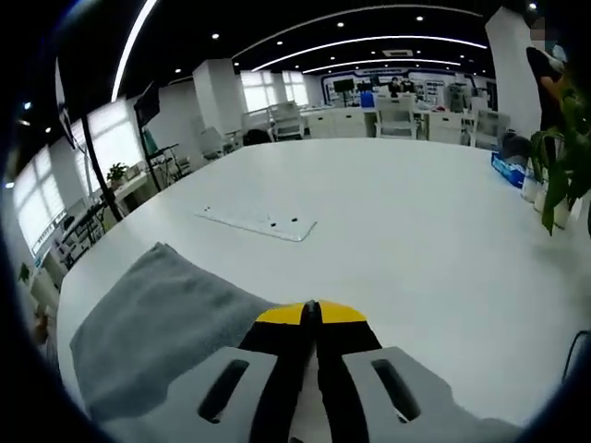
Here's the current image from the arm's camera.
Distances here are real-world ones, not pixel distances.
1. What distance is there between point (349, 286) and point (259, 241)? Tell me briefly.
0.15 m or so.
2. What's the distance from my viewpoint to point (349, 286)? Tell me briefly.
Looks like 0.18 m.
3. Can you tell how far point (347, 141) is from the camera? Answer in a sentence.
Point (347, 141) sits about 0.70 m away.
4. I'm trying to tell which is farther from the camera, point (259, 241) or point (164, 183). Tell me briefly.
Point (164, 183), by depth.
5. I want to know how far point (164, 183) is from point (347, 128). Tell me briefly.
approx 2.39 m
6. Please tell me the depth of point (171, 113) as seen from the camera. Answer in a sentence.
I'd estimate 3.43 m.
